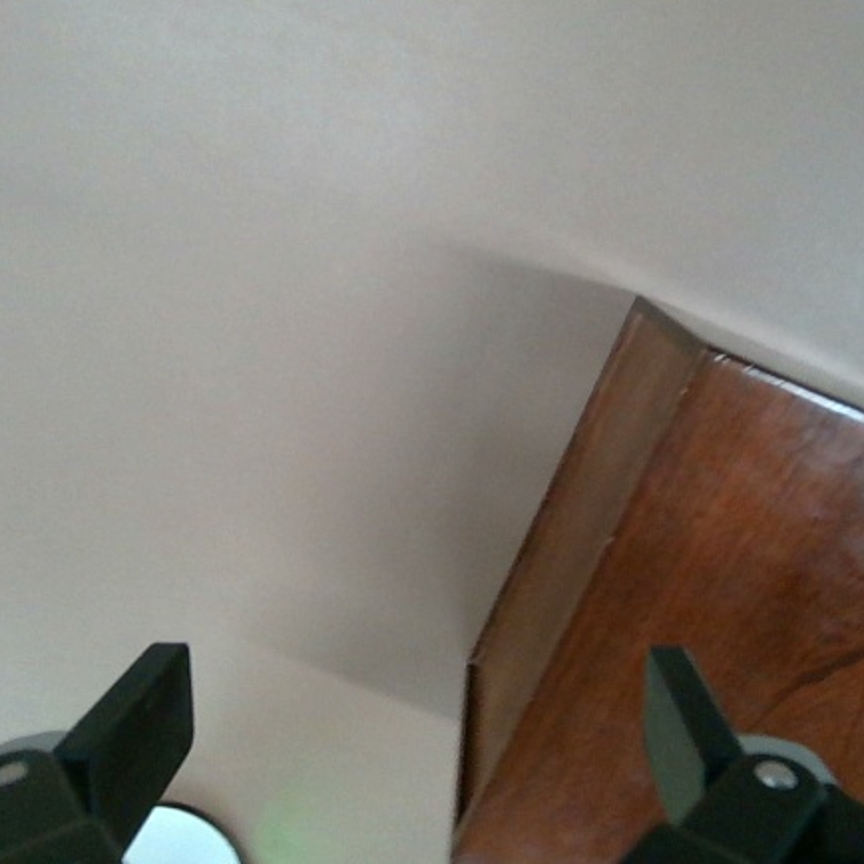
Is the box at [779, 586] beyond where the jaws end up after a 40cm advance along their pointing direction?
Answer:
No.
Is the box at [779, 586] rightward of where the gripper currently is?
Answer:
Yes.
